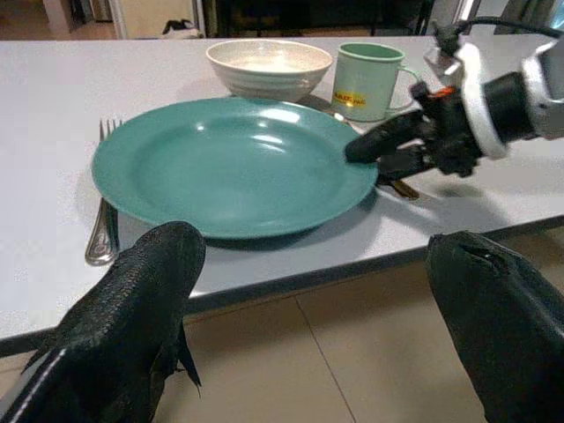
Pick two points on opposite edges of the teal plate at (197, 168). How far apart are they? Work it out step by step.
Actual size: about 22.3 cm
Edge pixels: (92, 168), (375, 168)
Apparent size = 375 - 92 = 283 px
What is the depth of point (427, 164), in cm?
28.1
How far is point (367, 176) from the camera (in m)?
0.29
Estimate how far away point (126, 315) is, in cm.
6.1
